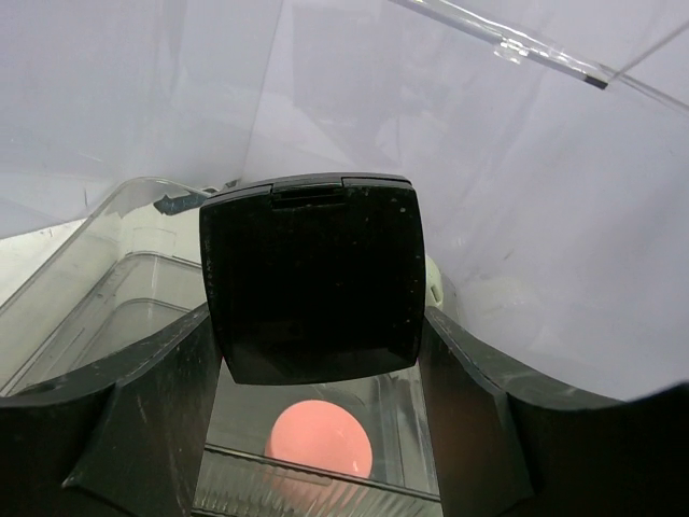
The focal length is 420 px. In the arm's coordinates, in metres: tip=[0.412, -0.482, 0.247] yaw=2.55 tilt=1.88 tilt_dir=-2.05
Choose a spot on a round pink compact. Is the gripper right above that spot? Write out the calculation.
Round pink compact: pixel (321, 436)
Where the gripper would land: (321, 310)
Offset right in the image ≈ 0.030 m
Offset up in the image ≈ 0.023 m (as if seen from straight overhead; perspective puts the point's pixel below the landing spot)
Image right, in the arm's axes = (cos(yaw), sin(yaw)) = (cos(2.55), sin(2.55)) = (-0.830, 0.558)
Image up, in the arm's axes = (-sin(yaw), cos(yaw)) = (-0.558, -0.830)
Move = offset right × image right + offset up × image up = 0.030 × (-0.830, 0.558) + 0.023 × (-0.558, -0.830) = (-0.038, -0.002) m
Target = tip + move = (0.412, -0.482) + (-0.038, -0.002) = (0.374, -0.484) m
Distance to move = √((-0.038)² + (-0.002)²) = 0.038 m
Lined up (within 0.02 m)? 0.038 ≥ 0.02, so no
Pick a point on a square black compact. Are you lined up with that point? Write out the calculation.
Square black compact: pixel (312, 280)
Where the gripper would land: (321, 310)
Offset right in the image ≈ -0.009 m
Offset up in the image ≈ -0.012 m (as if seen from straight overhead; perspective puts the point's pixel above the landing spot)
Image right, in the arm's axes = (cos(yaw), sin(yaw)) = (cos(2.55), sin(2.55)) = (-0.830, 0.558)
Image up, in the arm's axes = (-sin(yaw), cos(yaw)) = (-0.558, -0.830)
Move = offset right × image right + offset up × image up = -0.009 × (-0.830, 0.558) + (-0.012) × (-0.558, -0.830) = (0.014, 0.005) m
Target = tip + move = (0.412, -0.482) + (0.014, 0.005) = (0.426, -0.477) m
Distance to move = √(0.014² + 0.005²) = 0.015 m
Lined up (within 0.02 m)? 0.015 < 0.02, so yes
